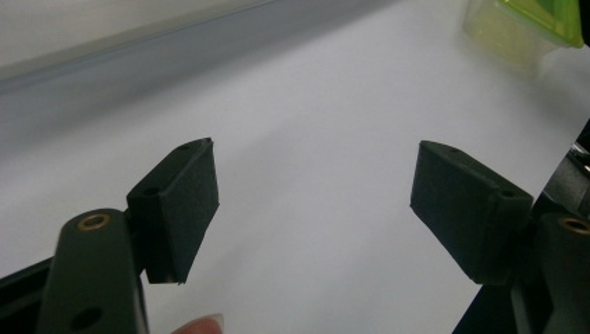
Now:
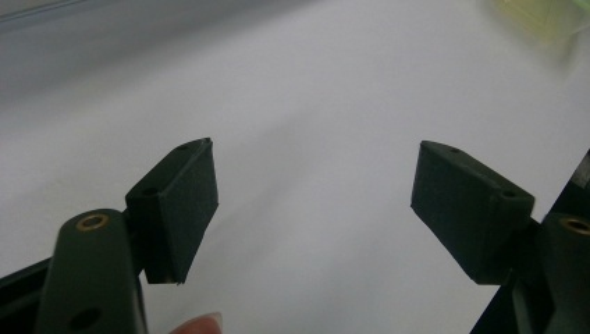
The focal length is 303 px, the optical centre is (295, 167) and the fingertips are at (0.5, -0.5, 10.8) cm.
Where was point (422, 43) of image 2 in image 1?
[399, 67]
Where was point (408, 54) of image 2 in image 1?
[386, 76]
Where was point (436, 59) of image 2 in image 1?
[412, 80]
